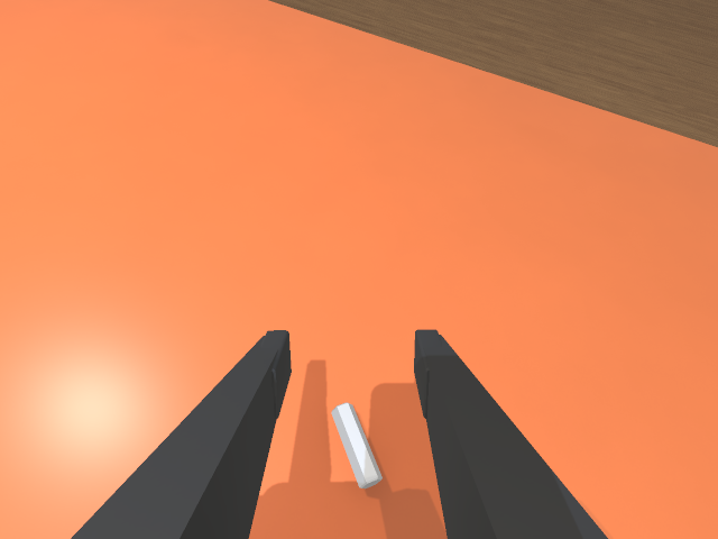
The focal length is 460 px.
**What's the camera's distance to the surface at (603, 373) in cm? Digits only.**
21.6

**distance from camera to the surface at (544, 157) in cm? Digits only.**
32.3

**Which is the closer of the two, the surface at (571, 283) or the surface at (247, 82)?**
surface at (571, 283)

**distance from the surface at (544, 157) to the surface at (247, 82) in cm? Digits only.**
23.1

